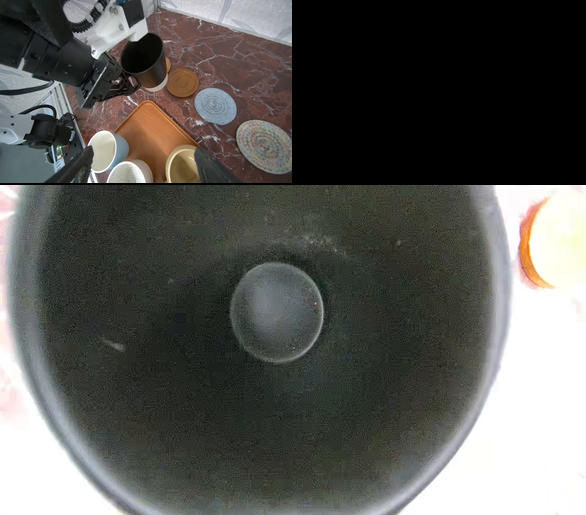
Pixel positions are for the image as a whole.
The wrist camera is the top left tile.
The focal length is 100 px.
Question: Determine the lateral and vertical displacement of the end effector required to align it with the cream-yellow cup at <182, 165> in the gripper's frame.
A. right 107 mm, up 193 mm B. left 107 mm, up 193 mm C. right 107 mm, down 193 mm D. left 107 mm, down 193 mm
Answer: C.

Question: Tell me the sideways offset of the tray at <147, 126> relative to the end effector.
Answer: right 20 mm

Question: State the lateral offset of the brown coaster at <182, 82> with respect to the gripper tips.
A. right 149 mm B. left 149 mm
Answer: A.

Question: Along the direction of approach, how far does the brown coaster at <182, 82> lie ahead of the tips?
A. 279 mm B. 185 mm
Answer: A.

